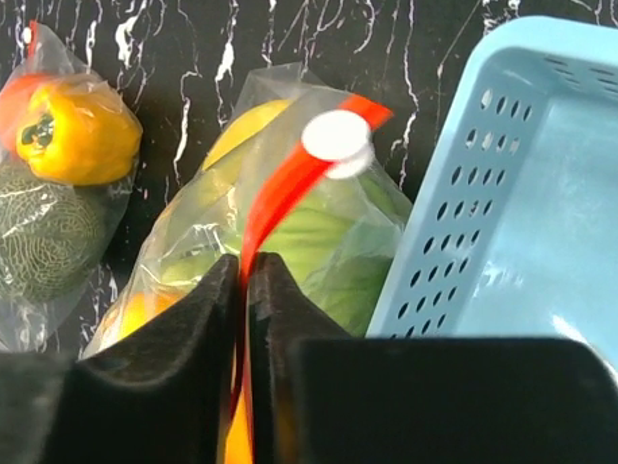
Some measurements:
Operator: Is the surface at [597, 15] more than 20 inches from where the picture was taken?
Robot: No.
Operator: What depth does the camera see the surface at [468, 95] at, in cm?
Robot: Somewhere near 18.4 centimetres.
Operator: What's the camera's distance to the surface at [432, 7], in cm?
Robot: It's roughly 27.5 centimetres from the lens.
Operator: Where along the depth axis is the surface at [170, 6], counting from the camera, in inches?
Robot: Approximately 15.5 inches.
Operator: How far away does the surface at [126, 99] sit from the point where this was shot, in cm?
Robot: Approximately 43.5 centimetres.
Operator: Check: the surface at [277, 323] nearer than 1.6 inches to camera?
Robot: No.
